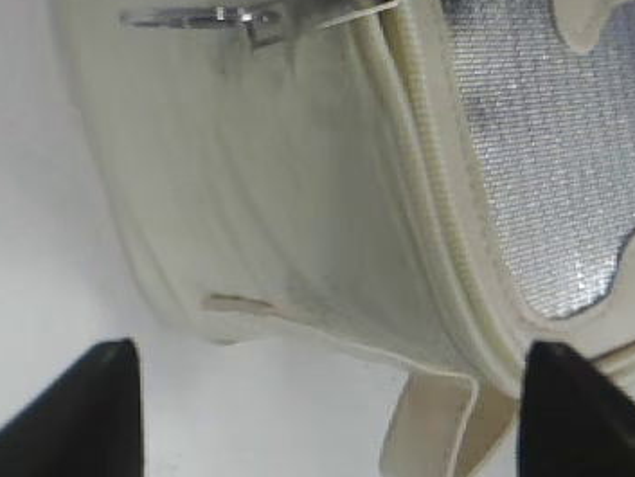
> I'd like the distance from the camera to the spot at (178, 449).
(A) 8 cm
(B) 57 cm
(C) 29 cm
(D) 15 cm
C
> depth from camera for the spot at (601, 42)
(A) 4 cm
(B) 11 cm
(C) 20 cm
(D) 6 cm
C
> Find the depth of the spot at (619, 4).
(A) 20 cm
(B) 12 cm
A
> Out of the spot at (0, 438) and the spot at (134, 42), which one is the farther away?
(A) the spot at (0, 438)
(B) the spot at (134, 42)
B
> the camera and the spot at (409, 63) less than 10 cm apart?
(A) No
(B) Yes
A
> Estimate how far from the lens the spot at (384, 33) is.
(A) 4 cm
(B) 8 cm
(C) 30 cm
(D) 15 cm
D
> Please give distance of the spot at (601, 42) from the spot at (178, 449).
(A) 6 cm
(B) 18 cm
(C) 32 cm
(D) 10 cm
B
> how far the spot at (0, 438) from the spot at (409, 63)
(A) 2 cm
(B) 9 cm
(C) 4 cm
B
